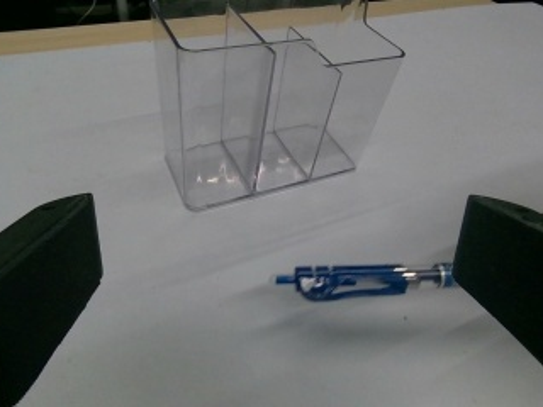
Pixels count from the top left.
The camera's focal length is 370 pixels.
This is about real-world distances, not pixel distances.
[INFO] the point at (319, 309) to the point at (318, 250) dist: 0.038 meters
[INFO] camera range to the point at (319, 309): 0.191 meters
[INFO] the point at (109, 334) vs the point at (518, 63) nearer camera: the point at (109, 334)
